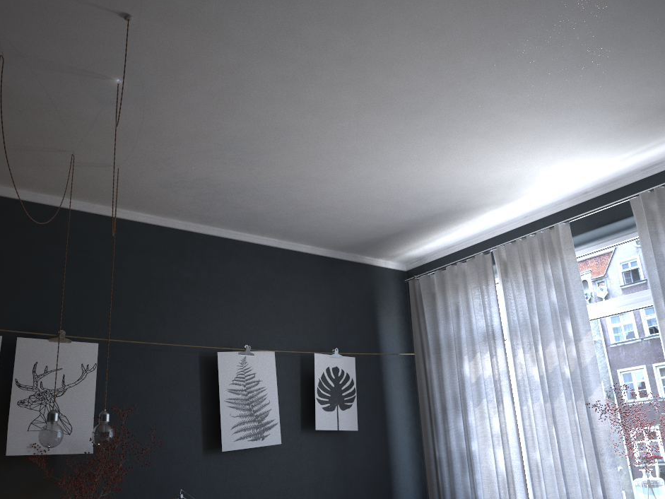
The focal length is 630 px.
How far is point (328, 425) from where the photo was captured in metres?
4.67

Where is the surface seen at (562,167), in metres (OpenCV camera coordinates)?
(1.49, -0.53, 4.05)

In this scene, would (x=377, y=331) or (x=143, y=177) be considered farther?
(x=377, y=331)

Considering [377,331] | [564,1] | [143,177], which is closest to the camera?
[564,1]

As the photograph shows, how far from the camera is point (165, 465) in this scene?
396 cm

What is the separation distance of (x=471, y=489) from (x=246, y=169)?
9.43 feet

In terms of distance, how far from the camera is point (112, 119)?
3205 mm

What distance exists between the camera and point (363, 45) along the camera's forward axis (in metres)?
2.76

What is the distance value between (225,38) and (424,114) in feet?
3.82

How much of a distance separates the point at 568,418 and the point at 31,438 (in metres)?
3.29

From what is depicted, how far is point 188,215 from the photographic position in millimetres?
4437

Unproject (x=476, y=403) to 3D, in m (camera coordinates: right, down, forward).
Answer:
(1.09, 1.16, 4.73)

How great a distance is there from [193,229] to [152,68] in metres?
1.88

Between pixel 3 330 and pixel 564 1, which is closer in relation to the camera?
pixel 564 1

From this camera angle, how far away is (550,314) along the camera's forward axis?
172 inches

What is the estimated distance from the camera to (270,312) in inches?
189

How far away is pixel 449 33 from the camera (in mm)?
2712

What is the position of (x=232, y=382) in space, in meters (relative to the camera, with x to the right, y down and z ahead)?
(-0.69, 0.92, 4.32)

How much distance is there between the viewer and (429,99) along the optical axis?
10.5ft

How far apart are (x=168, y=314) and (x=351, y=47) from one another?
7.72 feet

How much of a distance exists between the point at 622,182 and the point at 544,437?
1.81 meters

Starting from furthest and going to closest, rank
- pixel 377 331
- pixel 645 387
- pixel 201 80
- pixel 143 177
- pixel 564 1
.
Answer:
pixel 377 331
pixel 645 387
pixel 143 177
pixel 201 80
pixel 564 1

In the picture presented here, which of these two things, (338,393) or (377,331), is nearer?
(338,393)
